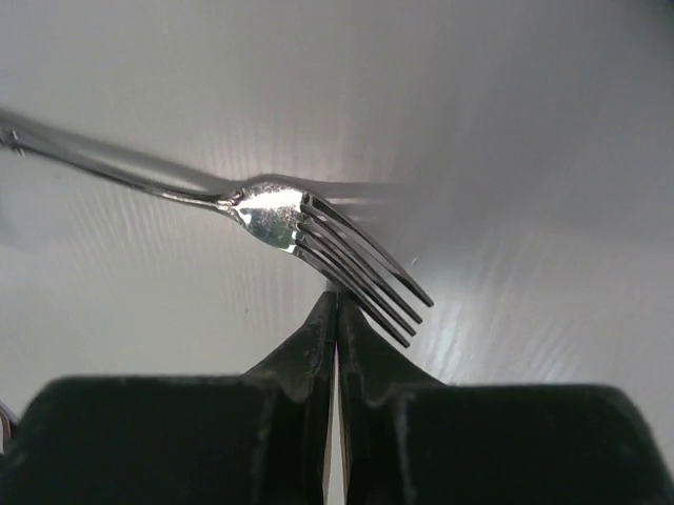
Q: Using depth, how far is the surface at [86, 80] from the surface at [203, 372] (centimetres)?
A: 14.7
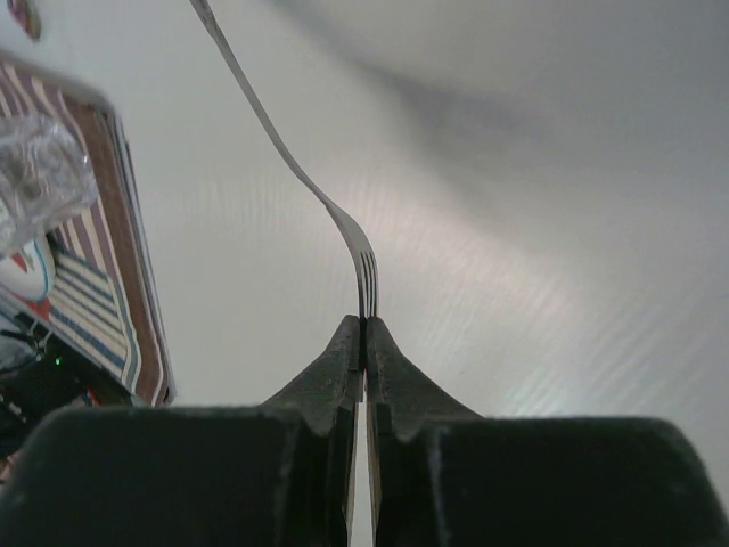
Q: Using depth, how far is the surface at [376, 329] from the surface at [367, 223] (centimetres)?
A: 8.4
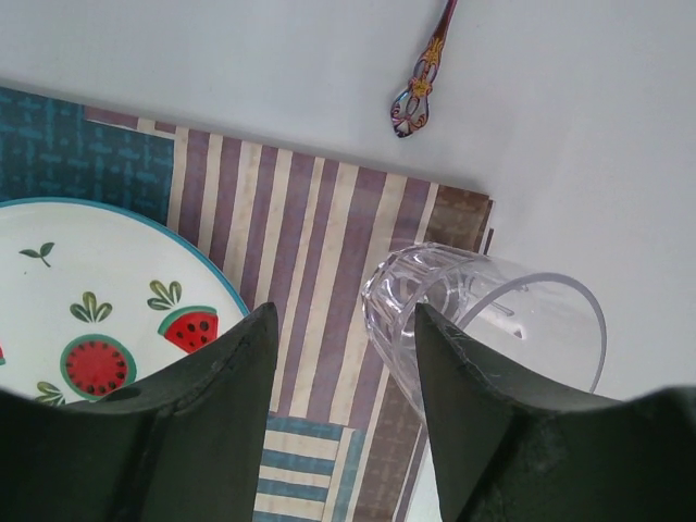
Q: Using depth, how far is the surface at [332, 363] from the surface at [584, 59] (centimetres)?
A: 22.3
